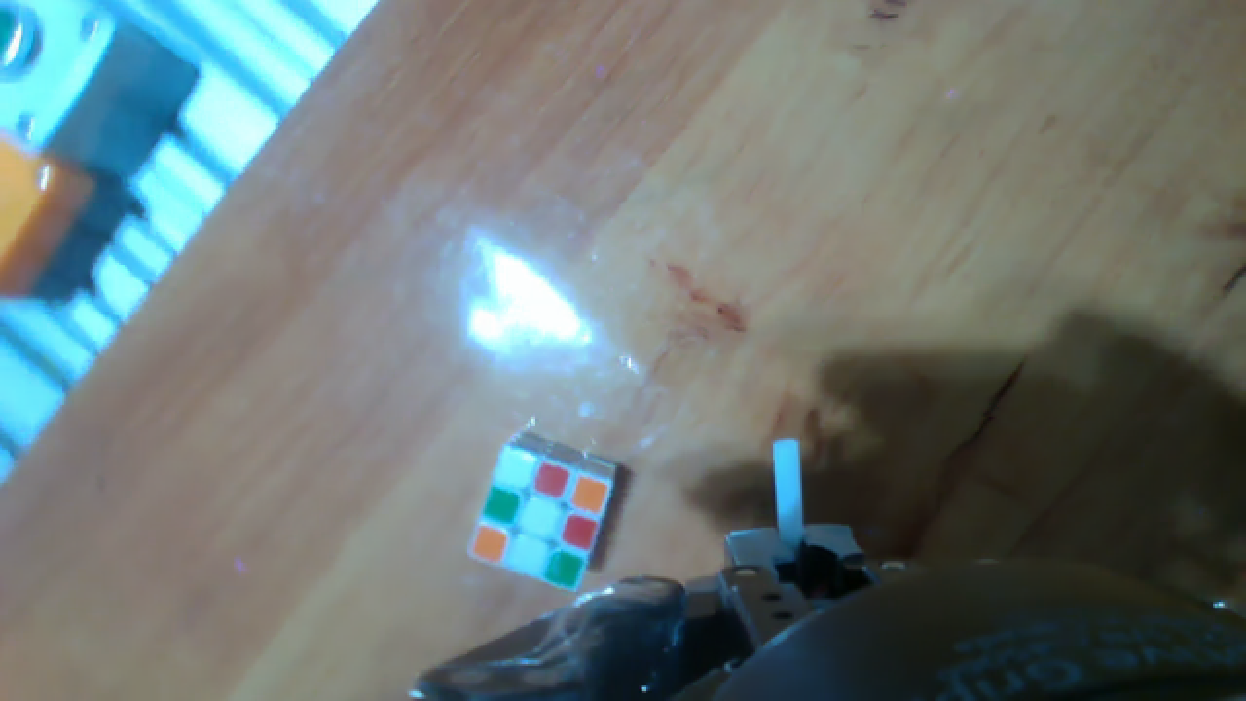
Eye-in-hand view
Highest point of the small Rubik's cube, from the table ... 0.055m
